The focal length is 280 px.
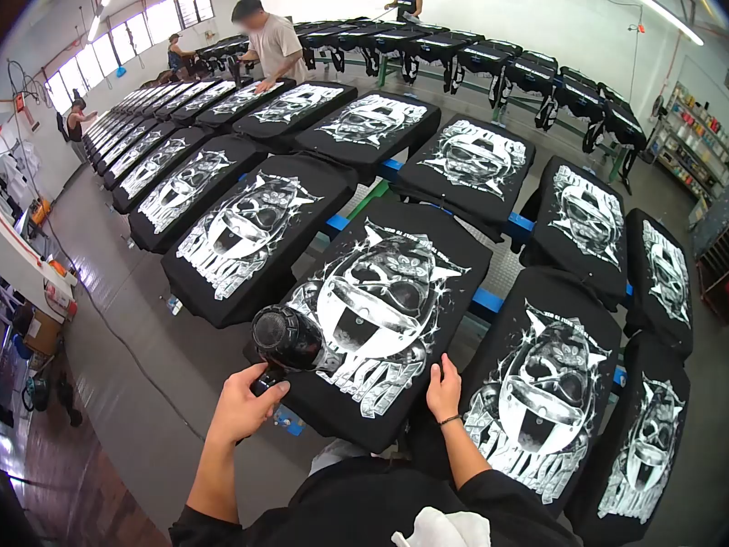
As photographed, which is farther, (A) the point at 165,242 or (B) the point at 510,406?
(A) the point at 165,242

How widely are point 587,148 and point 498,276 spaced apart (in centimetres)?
190.2

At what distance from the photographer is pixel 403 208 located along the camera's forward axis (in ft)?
2.73

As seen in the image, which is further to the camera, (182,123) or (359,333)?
(182,123)

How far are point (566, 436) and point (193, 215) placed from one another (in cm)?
136.5

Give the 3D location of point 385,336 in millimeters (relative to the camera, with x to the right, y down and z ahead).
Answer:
(49, 146, 636)

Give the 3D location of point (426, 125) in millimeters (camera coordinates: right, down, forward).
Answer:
(282, -681, 1143)

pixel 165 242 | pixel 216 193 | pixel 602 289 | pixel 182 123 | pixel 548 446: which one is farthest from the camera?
pixel 182 123

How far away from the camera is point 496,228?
81.9cm

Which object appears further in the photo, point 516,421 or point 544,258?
point 544,258

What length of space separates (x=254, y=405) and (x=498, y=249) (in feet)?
6.24

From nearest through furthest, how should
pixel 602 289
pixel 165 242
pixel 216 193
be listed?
pixel 602 289 < pixel 165 242 < pixel 216 193

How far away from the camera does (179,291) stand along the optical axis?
74.9 centimetres

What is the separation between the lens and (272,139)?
112.4 centimetres

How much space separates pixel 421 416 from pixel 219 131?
5.313 feet

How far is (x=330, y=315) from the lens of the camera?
673 mm

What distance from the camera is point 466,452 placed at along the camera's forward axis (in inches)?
15.75

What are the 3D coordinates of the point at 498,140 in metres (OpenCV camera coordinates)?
(0.586, -0.588, 1.034)

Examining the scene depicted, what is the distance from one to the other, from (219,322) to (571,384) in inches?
37.05

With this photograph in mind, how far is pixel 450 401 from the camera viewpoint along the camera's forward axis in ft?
1.60

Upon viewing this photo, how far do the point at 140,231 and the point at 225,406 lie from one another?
1.06 m

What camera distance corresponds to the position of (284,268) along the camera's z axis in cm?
81.6

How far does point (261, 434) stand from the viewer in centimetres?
135.6
